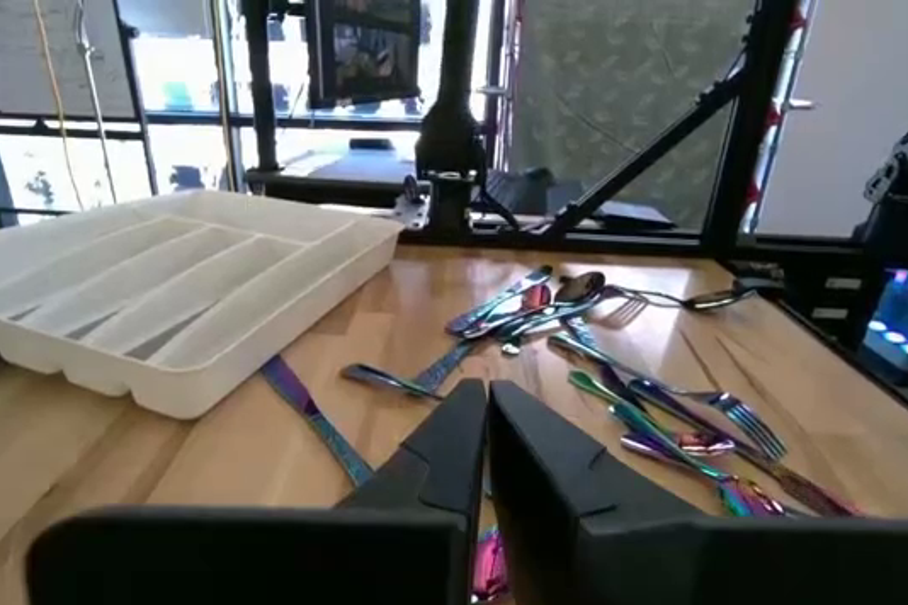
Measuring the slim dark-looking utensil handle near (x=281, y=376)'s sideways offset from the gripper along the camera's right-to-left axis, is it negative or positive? Positive
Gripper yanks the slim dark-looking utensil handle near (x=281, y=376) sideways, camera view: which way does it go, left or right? Right
